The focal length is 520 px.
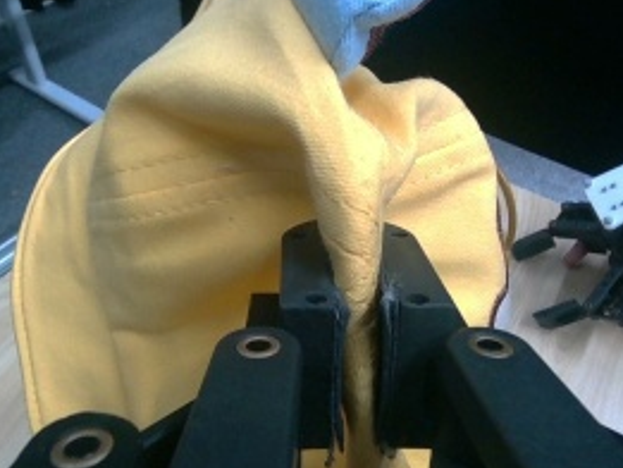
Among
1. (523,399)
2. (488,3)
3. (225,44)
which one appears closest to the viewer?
(523,399)

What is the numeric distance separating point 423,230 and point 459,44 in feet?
4.411

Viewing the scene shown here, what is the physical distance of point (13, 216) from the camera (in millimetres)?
1331

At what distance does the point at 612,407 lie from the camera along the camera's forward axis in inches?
17.10

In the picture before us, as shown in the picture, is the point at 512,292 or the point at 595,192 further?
the point at 512,292

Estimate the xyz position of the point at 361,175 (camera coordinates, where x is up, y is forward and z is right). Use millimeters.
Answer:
(10, 89, 8)

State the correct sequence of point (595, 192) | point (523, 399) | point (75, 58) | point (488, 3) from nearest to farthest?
1. point (523, 399)
2. point (595, 192)
3. point (488, 3)
4. point (75, 58)

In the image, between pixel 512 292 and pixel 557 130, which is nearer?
pixel 512 292

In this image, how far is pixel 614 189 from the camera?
1.412 ft

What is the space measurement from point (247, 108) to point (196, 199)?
0.038m

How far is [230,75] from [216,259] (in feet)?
0.166

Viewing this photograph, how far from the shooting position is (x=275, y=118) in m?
0.097

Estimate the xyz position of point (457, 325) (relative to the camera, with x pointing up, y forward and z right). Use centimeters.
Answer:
(-1.4, 8.0, 2.2)

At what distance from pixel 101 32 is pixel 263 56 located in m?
2.207

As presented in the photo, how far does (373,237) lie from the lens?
90mm

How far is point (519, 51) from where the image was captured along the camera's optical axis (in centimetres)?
128.9

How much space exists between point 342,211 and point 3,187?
5.148 feet

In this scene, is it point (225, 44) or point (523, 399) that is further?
point (225, 44)

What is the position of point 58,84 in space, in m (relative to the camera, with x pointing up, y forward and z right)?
(0.508, 1.748, -0.864)

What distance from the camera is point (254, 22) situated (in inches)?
4.29

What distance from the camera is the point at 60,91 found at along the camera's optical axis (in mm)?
1633

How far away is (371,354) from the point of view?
0.287 ft

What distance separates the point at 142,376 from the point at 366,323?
0.098 meters
